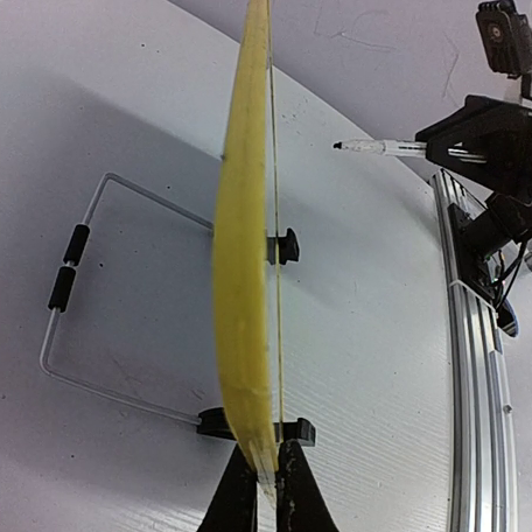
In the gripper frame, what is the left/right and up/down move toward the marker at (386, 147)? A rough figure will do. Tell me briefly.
You'd move 0.07m to the right and 0.04m up.
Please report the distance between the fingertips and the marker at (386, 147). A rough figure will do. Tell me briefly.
The marker at (386, 147) sits 0.19m from the gripper's fingertips.
